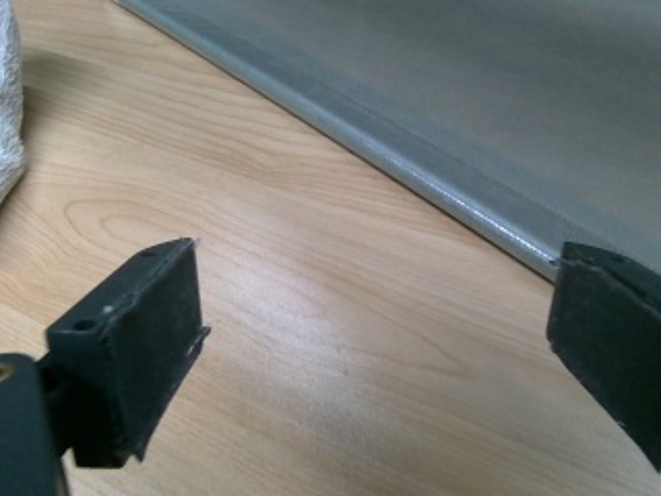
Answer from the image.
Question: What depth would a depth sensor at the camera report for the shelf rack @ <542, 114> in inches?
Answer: 8.5in

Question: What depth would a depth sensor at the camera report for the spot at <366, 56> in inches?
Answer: 10.1in

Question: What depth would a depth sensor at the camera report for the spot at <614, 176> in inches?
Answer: 7.3in

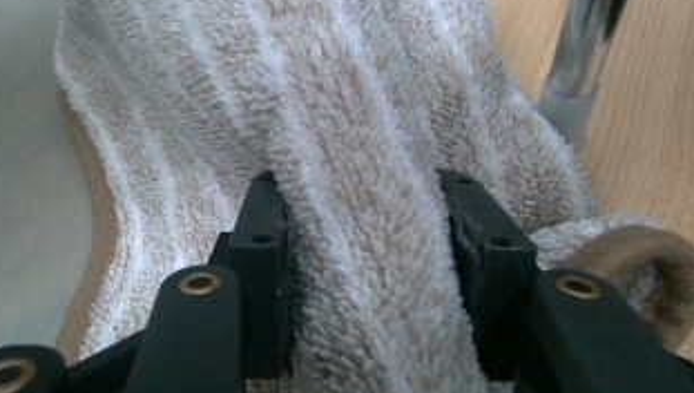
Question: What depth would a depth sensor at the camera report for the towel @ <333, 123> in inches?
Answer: 3.6in

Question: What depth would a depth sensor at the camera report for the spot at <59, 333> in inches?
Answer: 4.2in

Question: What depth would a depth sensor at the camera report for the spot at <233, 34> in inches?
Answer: 4.0in

